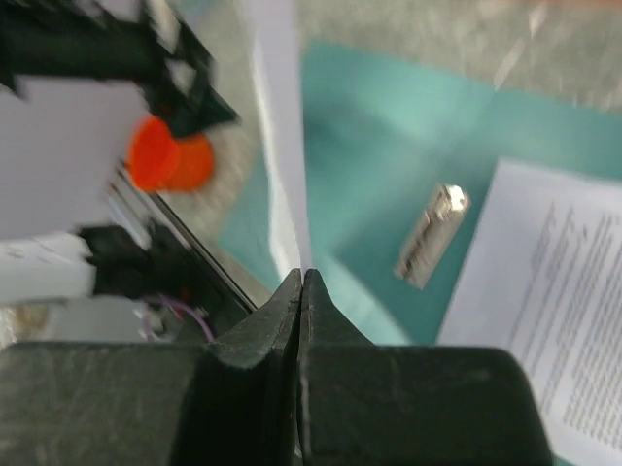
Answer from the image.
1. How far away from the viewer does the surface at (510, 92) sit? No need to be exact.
14 inches
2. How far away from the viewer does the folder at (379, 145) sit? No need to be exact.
17 inches
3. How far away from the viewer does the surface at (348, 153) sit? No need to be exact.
17 inches
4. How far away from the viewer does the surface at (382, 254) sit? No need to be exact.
16 inches
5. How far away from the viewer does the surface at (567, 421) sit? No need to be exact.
11 inches
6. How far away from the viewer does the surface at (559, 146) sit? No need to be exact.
13 inches
